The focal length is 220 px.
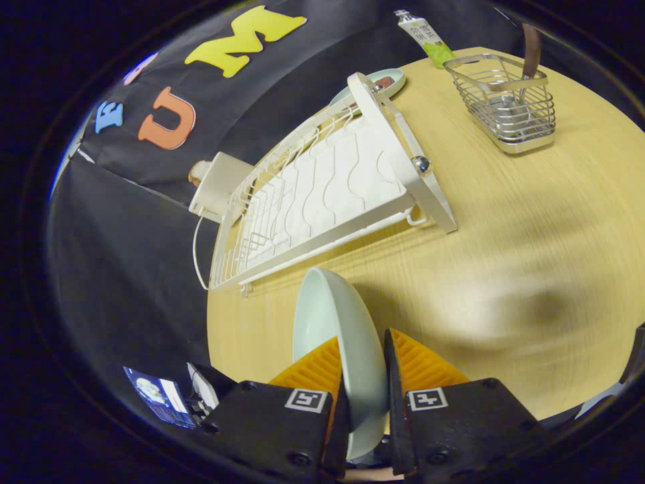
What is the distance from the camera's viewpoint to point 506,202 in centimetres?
13.5

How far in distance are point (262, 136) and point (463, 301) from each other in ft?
2.89

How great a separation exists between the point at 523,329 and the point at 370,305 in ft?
0.47

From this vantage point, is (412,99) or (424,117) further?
(412,99)

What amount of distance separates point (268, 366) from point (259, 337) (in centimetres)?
6.3

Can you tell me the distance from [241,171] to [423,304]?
2.158 feet

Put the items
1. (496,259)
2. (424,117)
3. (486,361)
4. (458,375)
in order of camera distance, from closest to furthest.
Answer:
(458,375) → (486,361) → (496,259) → (424,117)

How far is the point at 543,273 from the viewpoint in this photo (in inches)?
3.60

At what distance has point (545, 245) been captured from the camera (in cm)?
9.7

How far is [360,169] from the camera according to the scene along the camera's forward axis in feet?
0.97

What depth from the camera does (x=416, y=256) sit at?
0.596 ft

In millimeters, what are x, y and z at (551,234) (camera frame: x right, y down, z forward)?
(171, -8, 93)

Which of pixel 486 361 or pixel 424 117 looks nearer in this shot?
pixel 486 361

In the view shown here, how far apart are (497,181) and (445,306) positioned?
0.474 ft

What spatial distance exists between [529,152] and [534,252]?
0.13 metres

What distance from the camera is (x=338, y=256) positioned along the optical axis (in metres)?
0.26

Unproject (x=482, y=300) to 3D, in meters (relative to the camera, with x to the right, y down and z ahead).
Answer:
(0.116, 0.051, 0.123)

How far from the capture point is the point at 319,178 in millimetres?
375

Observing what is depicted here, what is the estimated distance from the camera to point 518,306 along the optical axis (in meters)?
0.10

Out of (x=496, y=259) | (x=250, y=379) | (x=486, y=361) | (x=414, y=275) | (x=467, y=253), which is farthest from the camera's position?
(x=250, y=379)

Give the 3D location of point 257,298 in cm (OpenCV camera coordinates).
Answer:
(-12.5, 11.8, 38.1)

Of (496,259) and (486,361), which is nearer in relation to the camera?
(486,361)

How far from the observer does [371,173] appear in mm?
274
